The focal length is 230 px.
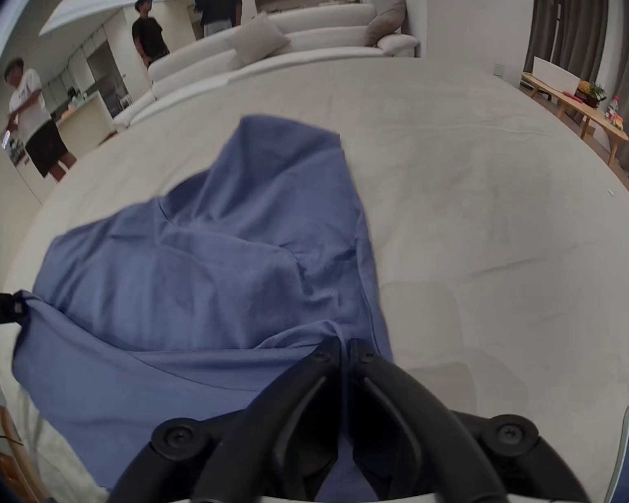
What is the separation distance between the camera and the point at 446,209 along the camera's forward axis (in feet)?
0.557

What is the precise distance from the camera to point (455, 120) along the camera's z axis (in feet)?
0.817

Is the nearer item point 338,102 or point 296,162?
point 296,162

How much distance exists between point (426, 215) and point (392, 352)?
11.0cm

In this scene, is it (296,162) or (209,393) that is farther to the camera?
(296,162)

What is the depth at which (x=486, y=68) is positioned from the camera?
0.930 metres

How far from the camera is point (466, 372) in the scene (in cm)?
10.5

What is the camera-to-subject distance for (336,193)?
18.5 cm

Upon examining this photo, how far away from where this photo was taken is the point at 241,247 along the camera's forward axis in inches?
6.44

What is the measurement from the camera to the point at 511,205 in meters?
0.158

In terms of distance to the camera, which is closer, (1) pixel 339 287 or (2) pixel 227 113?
(1) pixel 339 287

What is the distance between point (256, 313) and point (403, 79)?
511 millimetres

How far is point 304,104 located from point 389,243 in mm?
305

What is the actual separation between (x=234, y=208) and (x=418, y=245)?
158mm

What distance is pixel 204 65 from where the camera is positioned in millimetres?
1573

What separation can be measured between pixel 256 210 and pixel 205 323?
9.2 centimetres

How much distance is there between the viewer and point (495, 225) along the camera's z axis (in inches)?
5.97

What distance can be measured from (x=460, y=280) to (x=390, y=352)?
0.069 m

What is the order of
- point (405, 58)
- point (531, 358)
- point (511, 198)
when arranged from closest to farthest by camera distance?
1. point (531, 358)
2. point (511, 198)
3. point (405, 58)

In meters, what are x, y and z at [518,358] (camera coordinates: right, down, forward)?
(0.126, 0.071, 0.098)

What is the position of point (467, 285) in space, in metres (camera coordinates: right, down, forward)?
(0.102, 0.024, 0.133)

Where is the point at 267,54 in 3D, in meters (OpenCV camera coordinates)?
(-0.448, -1.613, 1.450)

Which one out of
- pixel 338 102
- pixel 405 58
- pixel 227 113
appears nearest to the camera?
pixel 338 102
